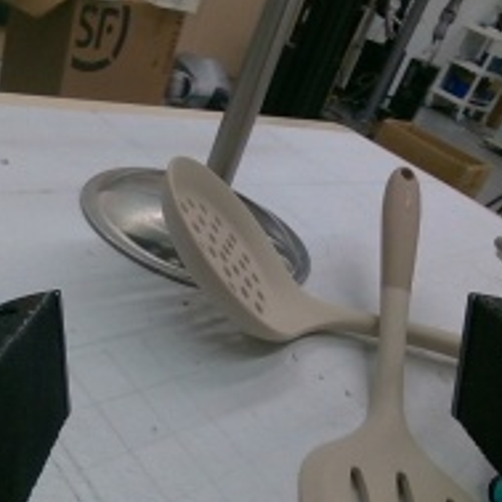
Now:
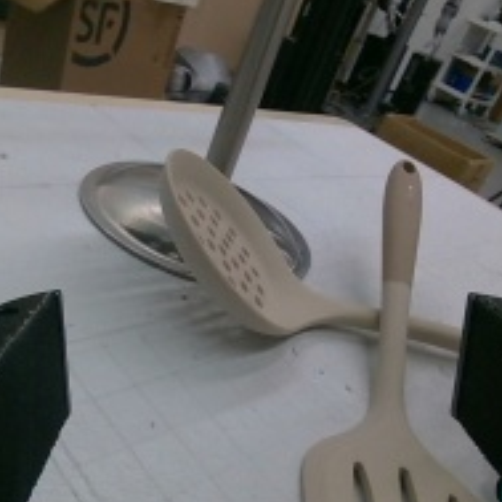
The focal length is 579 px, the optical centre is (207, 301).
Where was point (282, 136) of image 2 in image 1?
[281, 142]
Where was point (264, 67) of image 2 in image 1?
[265, 73]
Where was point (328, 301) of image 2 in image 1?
[327, 307]
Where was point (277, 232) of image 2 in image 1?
[277, 238]
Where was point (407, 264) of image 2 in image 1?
[406, 270]
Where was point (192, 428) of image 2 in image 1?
[193, 433]
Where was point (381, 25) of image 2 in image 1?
[379, 31]
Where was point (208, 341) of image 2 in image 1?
[209, 346]
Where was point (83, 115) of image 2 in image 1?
[84, 121]
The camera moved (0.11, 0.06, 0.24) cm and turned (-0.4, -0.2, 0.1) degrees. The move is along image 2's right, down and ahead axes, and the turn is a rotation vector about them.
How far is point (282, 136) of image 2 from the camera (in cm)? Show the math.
Match in image 1: (281, 142)
Lens distortion: small
Without the rotation = (281, 142) rotated by (0.4, 0.2, -0.1) degrees = (283, 137)
Disparity in x = 283 - 282 = 1 px, too small to triangulate
Depth: about 57.6 cm
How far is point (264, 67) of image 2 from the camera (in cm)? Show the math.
Match in image 1: (265, 73)
Lens distortion: small
Without the rotation = (265, 73) rotated by (0.4, 0.2, -0.1) degrees = (267, 68)
Disparity in x = 267 - 264 = 3 px, too small to triangulate
Depth: about 30.8 cm
